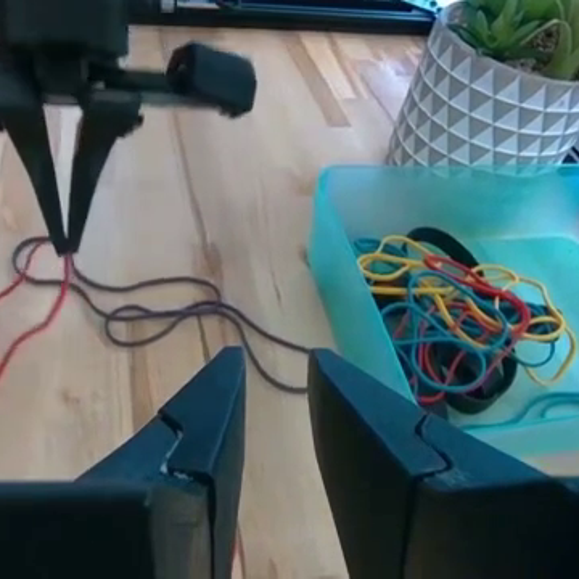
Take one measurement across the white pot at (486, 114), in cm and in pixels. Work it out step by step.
Real size ≈ 12.1 cm
Edge pixels: (413, 79), (576, 139)
Size in the image = √((576 − 413)² + (139 − 79)²) = 174 px
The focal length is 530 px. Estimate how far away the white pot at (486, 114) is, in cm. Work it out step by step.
Depth = focal length × real size / size in the image = 530 × 12.1 / 174 = 36.9 cm
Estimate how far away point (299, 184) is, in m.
0.428
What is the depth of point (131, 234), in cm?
36.8
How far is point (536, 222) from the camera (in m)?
0.413
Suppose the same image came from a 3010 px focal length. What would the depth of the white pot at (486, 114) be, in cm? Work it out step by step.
Depth = focal length × real size / size in the image = 3010 × 12.1 / 174 = 209.3 cm
